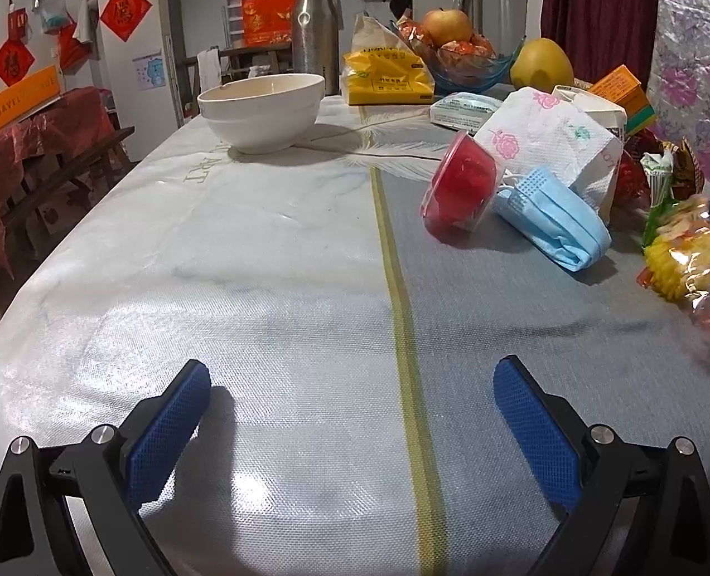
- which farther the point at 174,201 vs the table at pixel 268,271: The point at 174,201
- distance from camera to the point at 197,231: 0.182 m
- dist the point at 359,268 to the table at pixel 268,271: 0.042 m
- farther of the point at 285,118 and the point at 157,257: The point at 285,118
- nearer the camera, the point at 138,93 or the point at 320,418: The point at 320,418
